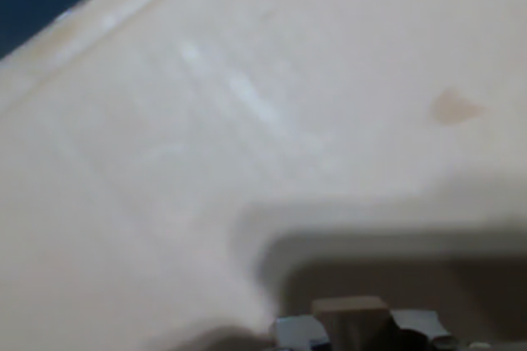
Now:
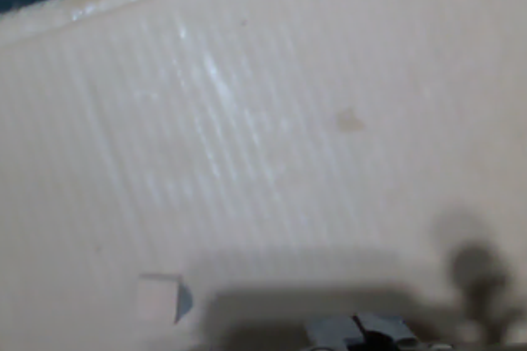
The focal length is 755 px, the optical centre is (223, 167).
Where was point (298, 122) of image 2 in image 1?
[380, 128]
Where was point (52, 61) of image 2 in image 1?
[30, 139]
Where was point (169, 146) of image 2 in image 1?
[215, 208]
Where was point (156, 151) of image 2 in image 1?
[199, 220]
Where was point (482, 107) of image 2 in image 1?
out of view
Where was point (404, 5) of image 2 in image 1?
out of view
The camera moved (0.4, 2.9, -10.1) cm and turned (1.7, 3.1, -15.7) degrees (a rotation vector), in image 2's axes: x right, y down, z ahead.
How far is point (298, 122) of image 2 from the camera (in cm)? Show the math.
In image 1: (380, 128)
Lens distortion: small
With the camera's turn undone = (380, 128) rotated by (-1.7, -3.1, 15.7) degrees = (340, 188)
Shift in y = 188 - 122 = 66 px
Pixels from centre = 188 - 167 = 21 px
Depth = (focal length * move down - pixels from centre * move ahead) / shift = (755 * 2.9 - 21 * (-10.1)) / 66 = (2189.5 - (-212.1)) / 66 = 2401.6 / 66 = 36.4 cm
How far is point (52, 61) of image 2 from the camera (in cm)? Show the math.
In image 1: (30, 139)
Lens distortion: small
With the camera's turn undone = (30, 139) rotated by (-1.7, -3.1, 15.7) degrees = (-1, 103)
Shift in x = -1 - 52 = -53 px
Pixels from centre = -1 - 223 = -224 px
Depth = (focal length * move right - pixels from centre * move ahead) / shift = (755 * 0.4 - (-224) * (-10.1)) / (-53) = (302 - 2262.4) / (-53) = -1960.4 / (-53) = 37.0 cm
